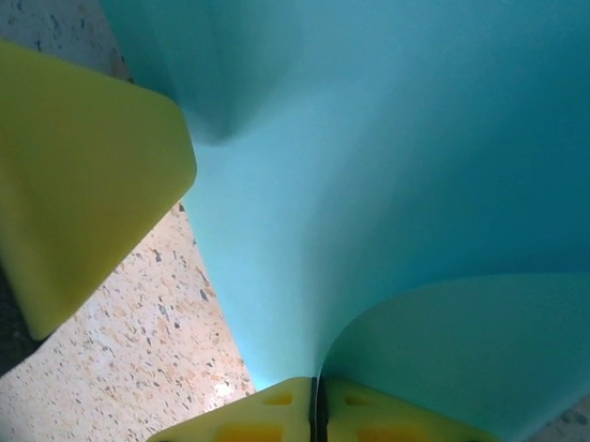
Q: For this image, determine the depth of the sheet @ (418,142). (Unit: cm)
A: 6cm.
Q: I'm trying to aim at the sheet — tell me the sideways and up/down shift. (Unit: cm)
A: Right: 1cm and up: 6cm.
